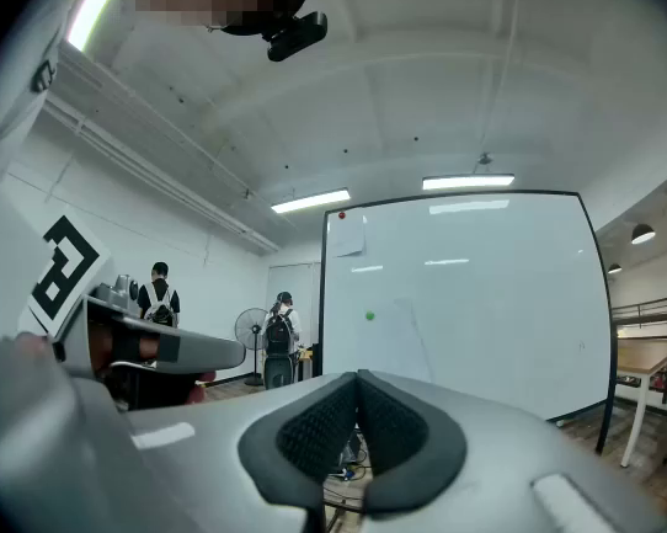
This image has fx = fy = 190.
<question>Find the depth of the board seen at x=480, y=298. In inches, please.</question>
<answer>Depth: 19.2 in.</answer>
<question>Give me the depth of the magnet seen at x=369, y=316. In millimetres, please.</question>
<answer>The magnet seen at x=369, y=316 sits about 618 mm away.</answer>
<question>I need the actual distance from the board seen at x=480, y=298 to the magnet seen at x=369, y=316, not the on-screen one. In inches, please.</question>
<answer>About 15.0 in, straight-line.</answer>
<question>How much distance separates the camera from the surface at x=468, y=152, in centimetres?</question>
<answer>I'd say 226.9 cm.</answer>
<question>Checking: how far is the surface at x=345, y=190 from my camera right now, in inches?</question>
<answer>Roughly 91.8 in from the viewpoint.</answer>
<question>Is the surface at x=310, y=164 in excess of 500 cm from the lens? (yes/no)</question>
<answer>no</answer>
